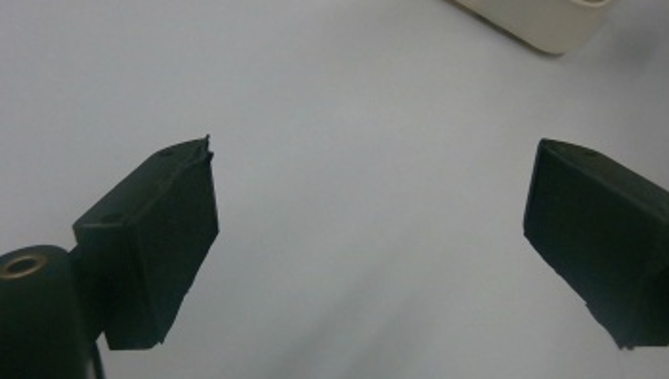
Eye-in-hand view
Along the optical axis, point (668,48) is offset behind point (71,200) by 16.7 cm.
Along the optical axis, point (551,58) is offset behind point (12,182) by 13.1 cm.
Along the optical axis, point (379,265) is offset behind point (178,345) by 3.4 cm.
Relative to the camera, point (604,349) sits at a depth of 19.4 cm.
